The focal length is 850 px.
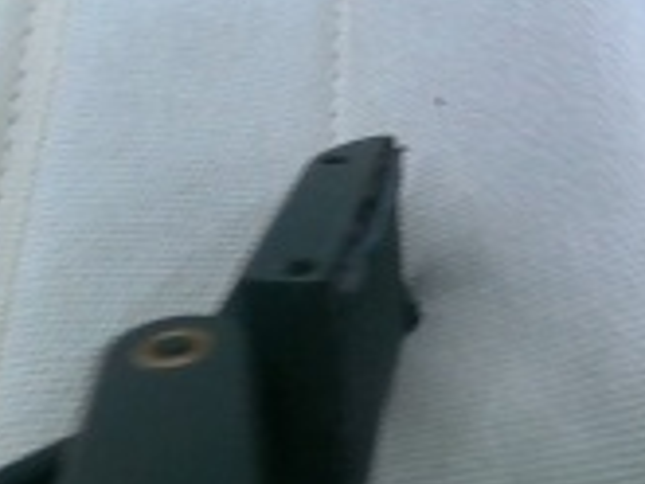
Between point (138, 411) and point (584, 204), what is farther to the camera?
point (584, 204)

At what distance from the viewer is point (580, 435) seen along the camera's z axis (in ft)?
0.30

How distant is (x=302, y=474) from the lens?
0.273 feet

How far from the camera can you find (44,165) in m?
0.15

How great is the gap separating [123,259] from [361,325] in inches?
2.44

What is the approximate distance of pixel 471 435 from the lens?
0.10 meters

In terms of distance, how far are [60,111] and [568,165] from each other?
88mm

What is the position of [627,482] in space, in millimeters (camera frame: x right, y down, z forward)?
(33, 26, 88)

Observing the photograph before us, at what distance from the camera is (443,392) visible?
10.4 cm

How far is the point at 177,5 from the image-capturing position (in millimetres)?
163

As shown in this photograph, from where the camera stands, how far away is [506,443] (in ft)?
0.32

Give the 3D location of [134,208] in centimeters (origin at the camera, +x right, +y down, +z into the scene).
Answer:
(-2.8, -0.5, 14.1)

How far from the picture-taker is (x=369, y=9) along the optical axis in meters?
0.15

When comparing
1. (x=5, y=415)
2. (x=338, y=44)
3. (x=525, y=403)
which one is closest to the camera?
(x=525, y=403)

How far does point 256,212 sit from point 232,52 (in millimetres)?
34

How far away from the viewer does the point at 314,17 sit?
6.14 inches

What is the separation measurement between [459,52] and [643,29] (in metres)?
0.03

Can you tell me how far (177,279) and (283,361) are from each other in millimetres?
56

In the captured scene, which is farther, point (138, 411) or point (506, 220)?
point (506, 220)

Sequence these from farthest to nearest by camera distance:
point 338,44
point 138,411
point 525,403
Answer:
point 338,44
point 525,403
point 138,411

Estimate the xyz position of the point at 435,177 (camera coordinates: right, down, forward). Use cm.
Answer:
(1.6, -0.9, 12.2)
